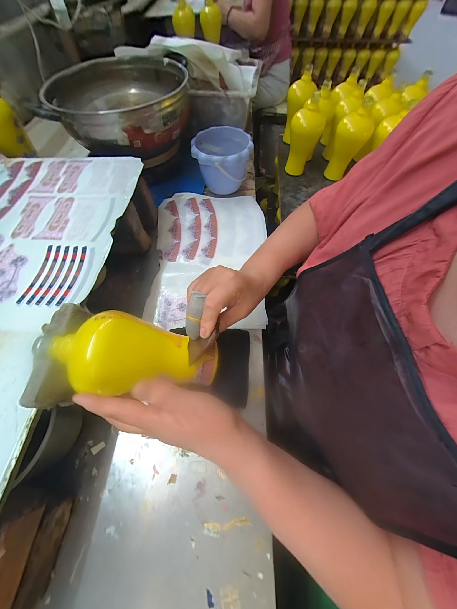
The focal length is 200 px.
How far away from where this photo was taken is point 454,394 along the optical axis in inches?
5.63

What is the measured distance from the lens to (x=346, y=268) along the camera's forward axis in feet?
0.715

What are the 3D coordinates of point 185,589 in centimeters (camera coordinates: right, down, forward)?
(-5.5, 36.6, 25.1)

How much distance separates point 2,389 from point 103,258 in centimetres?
20.9

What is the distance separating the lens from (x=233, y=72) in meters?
0.596

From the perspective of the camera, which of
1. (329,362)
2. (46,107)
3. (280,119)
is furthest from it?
(280,119)

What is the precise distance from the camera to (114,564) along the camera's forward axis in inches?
10.31

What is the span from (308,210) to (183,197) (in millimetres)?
364

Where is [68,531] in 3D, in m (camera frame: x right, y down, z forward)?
(-0.226, 0.323, 0.278)

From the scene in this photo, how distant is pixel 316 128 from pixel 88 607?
114.8 cm

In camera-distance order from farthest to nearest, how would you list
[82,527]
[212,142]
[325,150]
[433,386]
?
[325,150] > [212,142] > [82,527] > [433,386]

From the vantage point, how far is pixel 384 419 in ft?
0.545

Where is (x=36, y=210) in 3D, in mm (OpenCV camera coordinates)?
(-363, -178, 370)

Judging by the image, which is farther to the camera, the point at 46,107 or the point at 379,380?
the point at 46,107

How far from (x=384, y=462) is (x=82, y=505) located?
40.5 centimetres

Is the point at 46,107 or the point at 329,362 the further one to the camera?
the point at 46,107

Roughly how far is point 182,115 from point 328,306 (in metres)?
0.569

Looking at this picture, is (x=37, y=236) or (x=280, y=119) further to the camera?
(x=280, y=119)

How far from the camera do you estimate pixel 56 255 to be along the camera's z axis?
32.5 cm

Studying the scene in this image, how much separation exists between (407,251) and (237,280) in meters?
0.164

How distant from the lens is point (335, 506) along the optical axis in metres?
0.203

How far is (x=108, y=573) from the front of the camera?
10.15 inches

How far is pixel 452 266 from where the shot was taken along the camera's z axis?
0.488ft
